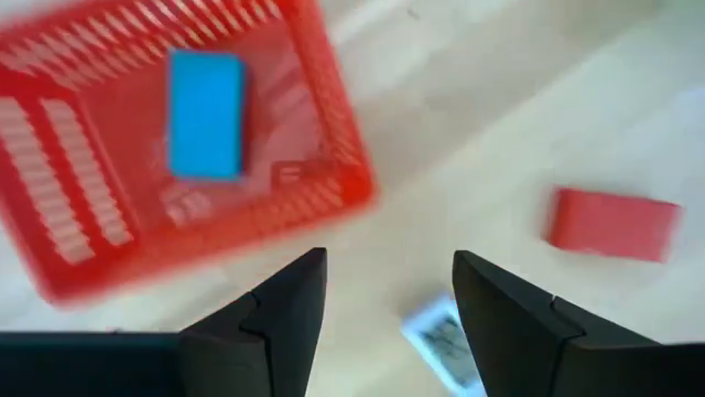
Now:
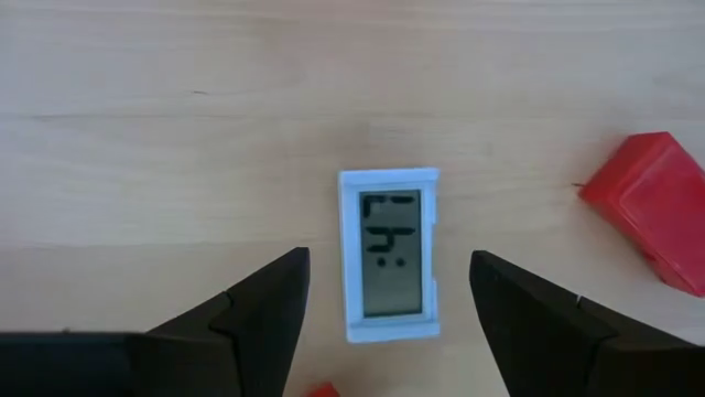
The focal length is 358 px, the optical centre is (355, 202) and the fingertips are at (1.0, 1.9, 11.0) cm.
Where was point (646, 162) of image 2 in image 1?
[578, 203]
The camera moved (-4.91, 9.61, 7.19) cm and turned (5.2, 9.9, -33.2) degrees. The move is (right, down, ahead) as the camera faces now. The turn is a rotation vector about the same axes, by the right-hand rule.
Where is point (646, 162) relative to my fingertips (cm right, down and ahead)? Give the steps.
In image 1: (578, 203)
Lens distortion: small
Without the rotation = (578, 203) rotated by (-5.2, -9.9, 33.2) degrees = (464, 330)
Shift in x = 464 - 646 = -182 px
Pixels from centre = 464 - 355 = 109 px
Depth = (focal length × move right - pixels from centre × move ahead) / shift = (358 × (-4.91) - 109 × 7.19) / (-182) = (-1757.78 - 783.71) / (-182) = -2541.49 / (-182) = 14.0 cm
Right of the camera = (x - centre x) × depth / focal length = (646 - 355) × 14.0 / 358 = 11.4 cm
Down from the camera = (y - centre y) × depth / focal length = (162 - 202) × 14.0 / 358 = -1.6 cm
From the fingertips = (right, down, depth) - fingertips = (11.4, -1.6, 14.0) - (1.0, 1.9, 11.0) = (10.4, -3.5, 3.0) cm
Between the fingers? no
